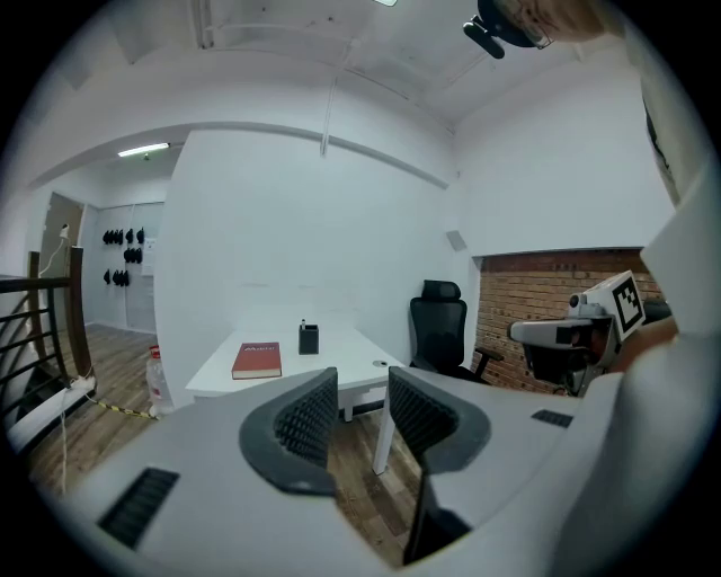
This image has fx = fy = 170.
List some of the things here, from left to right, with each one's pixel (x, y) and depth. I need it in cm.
1. red book: [254, 360]; 52.2 cm
2. black pen holder: [308, 334]; 69.5 cm
3. black office chair: [438, 317]; 126.2 cm

